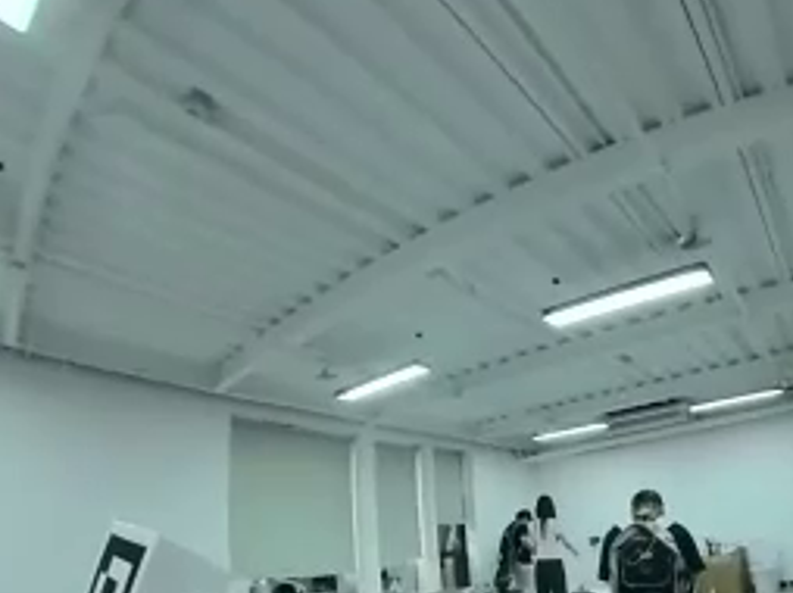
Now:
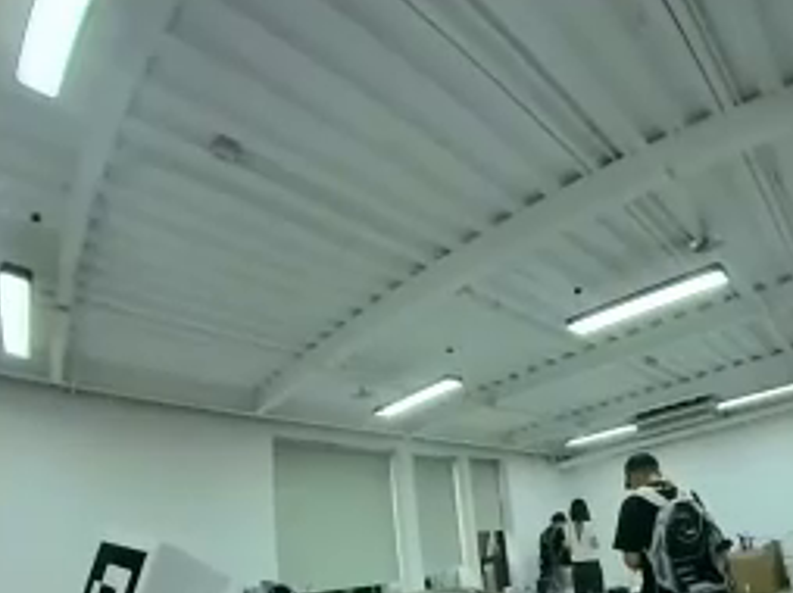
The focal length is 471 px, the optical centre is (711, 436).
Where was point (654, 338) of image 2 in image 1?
[630, 335]
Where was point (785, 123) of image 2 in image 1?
[784, 122]
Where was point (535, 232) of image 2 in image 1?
[517, 217]
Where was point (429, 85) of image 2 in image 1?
[419, 52]
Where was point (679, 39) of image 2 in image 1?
[685, 25]
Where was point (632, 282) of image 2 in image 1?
[613, 276]
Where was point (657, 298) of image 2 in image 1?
[637, 294]
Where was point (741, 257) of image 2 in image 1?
[727, 258]
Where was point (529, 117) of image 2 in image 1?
[521, 93]
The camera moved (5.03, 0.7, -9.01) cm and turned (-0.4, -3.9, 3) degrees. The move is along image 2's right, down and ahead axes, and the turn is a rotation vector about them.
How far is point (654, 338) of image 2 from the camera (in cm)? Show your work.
Match in image 1: (630, 335)
Lens distortion: small
Without the rotation = (630, 335) rotated by (0.4, 3.9, -3) degrees = (657, 336)
Disparity in x = 657 - 654 = 3 px, too small to triangulate
Depth: about 416.7 cm
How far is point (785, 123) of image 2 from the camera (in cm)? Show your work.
Match in image 1: (784, 122)
Lens distortion: too large to triangulate
Depth: about 189.9 cm
